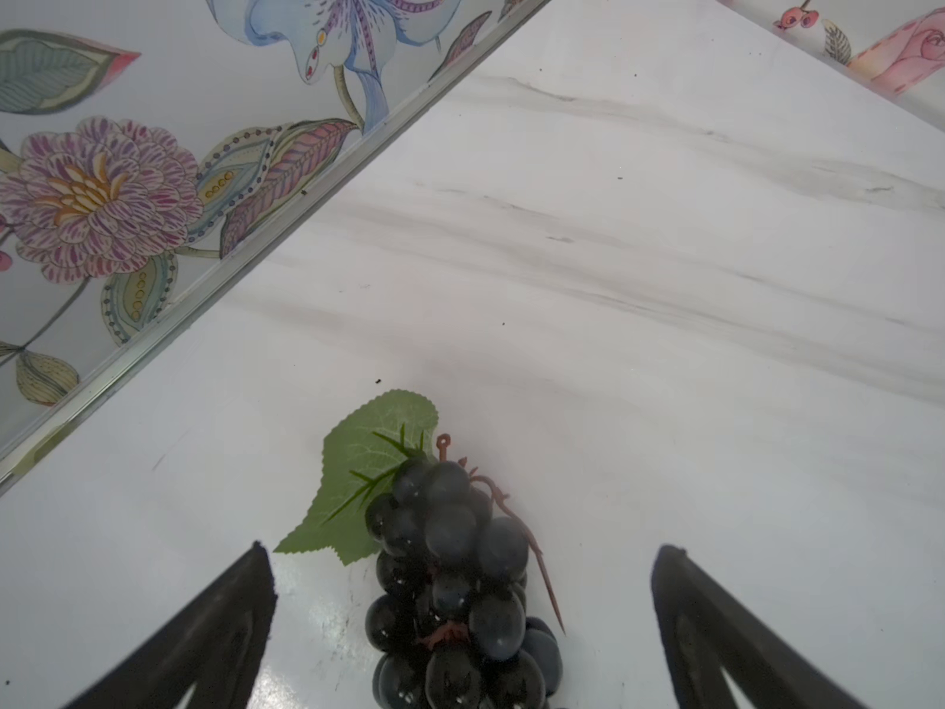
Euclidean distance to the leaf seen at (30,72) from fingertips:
24.2 cm
